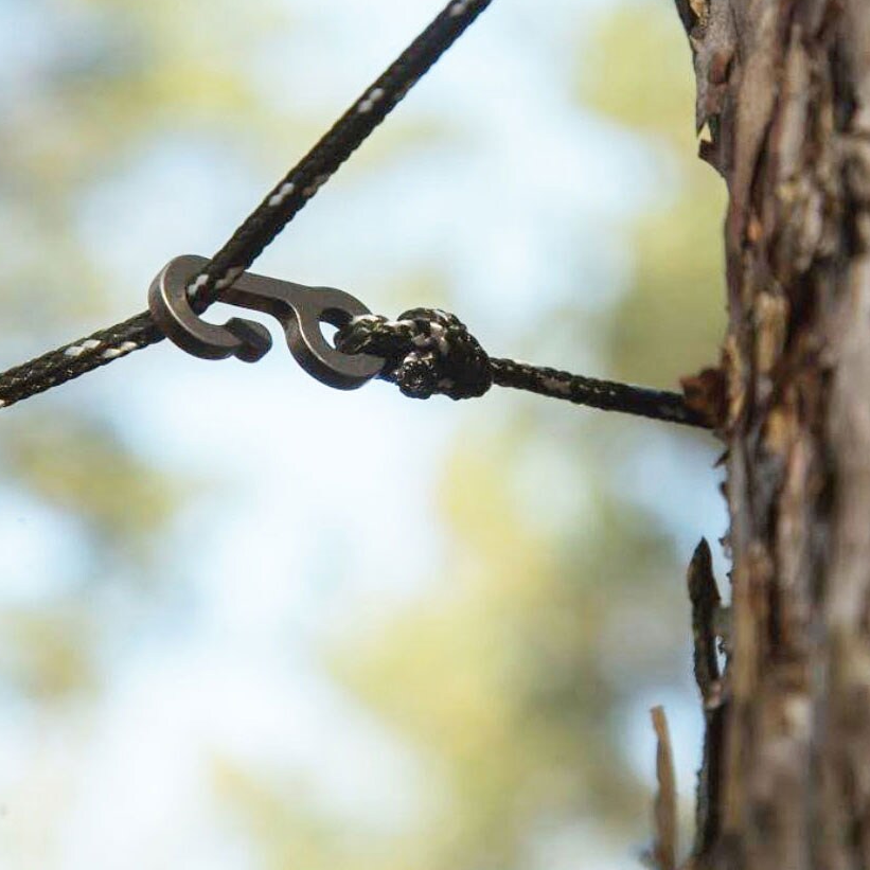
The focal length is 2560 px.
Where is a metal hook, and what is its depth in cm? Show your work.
Location: (255, 337)
Opposite edges: (148, 294), (384, 362)
Apparent span = sqrt((384 - 148)**2 + (362 - 294)**2) = 246 px
Actual span ~ 3.1 cm
Depth = focal length * actual span / apparent span = 2560 * 3.1 / 246 = 32.3 cm
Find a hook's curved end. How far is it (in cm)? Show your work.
Location: (193, 324)
Opposite edges: (154, 281), (255, 360)
Apparent span = sqrt((255 - 154)**2 + (360 - 281)**2) = 128 px
Actual span ~ 1.6 cm
Depth = focal length * actual span / apparent span = 2560 * 1.6 / 128 = 32.0 cm
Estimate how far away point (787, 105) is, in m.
0.277
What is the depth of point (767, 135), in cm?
27.9
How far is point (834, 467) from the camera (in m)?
0.254
